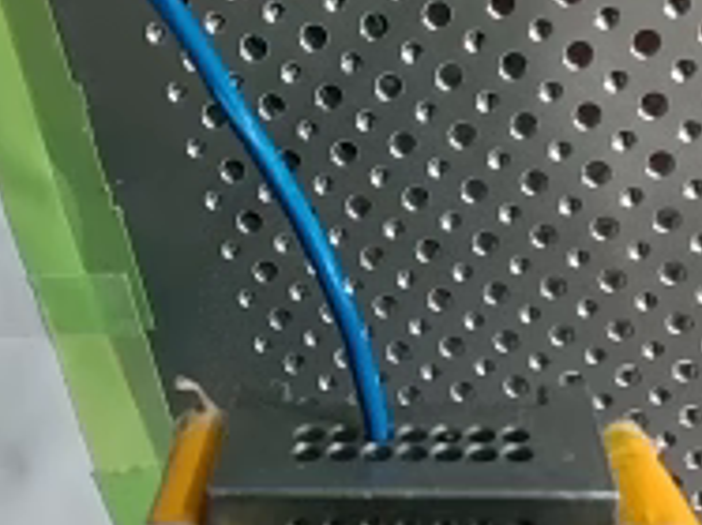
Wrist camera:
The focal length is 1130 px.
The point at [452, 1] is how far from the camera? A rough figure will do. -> 14 in
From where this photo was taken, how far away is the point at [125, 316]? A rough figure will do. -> 17 in
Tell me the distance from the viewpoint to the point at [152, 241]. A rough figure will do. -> 16 in
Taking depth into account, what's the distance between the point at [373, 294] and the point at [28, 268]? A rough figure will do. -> 5 in
